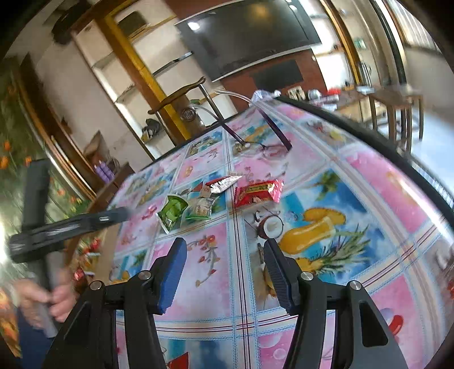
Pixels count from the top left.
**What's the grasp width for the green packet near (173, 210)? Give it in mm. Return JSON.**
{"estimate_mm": 32}

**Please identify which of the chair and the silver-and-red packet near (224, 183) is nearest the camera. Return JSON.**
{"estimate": "silver-and-red packet"}

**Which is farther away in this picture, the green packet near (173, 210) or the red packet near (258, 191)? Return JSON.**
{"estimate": "green packet"}

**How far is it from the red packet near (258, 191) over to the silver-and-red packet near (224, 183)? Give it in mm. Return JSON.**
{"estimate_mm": 72}

